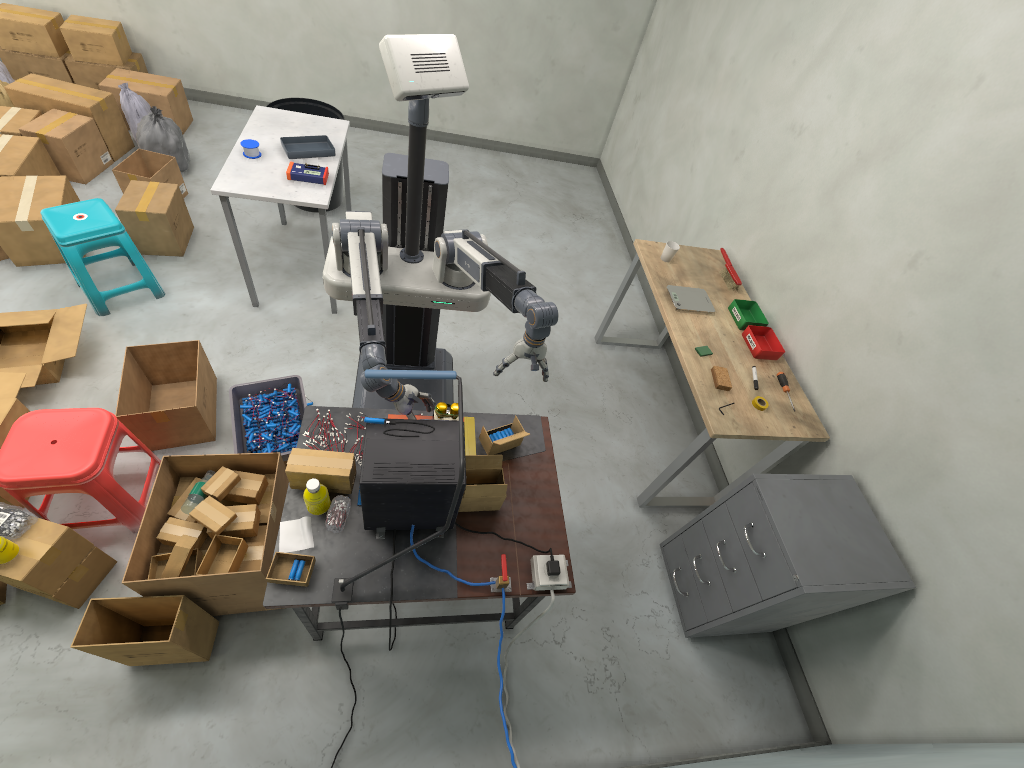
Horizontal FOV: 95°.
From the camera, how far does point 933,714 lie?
1.526m

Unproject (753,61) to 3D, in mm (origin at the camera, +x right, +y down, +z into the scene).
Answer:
(1315, -1757, 2538)

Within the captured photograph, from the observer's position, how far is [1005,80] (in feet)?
4.692

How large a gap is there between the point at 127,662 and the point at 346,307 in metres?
1.933

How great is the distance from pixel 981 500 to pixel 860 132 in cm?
145.6

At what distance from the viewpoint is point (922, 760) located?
3.892 feet

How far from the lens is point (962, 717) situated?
1.448 meters

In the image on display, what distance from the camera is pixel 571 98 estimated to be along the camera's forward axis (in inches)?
164.21

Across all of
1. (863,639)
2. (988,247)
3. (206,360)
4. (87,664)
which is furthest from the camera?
(206,360)

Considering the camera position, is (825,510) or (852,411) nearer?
(825,510)

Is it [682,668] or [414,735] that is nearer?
[414,735]

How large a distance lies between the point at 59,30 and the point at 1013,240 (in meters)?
5.585

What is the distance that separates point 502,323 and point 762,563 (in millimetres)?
1987

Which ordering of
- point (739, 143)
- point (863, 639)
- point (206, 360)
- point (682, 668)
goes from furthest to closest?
1. point (739, 143)
2. point (206, 360)
3. point (682, 668)
4. point (863, 639)

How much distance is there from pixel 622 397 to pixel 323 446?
190.7 cm

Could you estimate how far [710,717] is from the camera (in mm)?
1915

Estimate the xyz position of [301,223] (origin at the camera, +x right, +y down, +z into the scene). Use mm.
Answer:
(-1470, -1121, 3253)

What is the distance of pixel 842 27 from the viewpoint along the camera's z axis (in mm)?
2004

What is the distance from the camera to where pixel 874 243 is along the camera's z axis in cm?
181.1

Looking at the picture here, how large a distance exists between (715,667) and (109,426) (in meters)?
2.604

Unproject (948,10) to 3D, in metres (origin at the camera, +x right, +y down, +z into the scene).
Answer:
(1.497, -1.281, 1.598)

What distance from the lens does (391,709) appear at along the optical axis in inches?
67.51

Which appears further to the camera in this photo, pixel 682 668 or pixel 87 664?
pixel 682 668
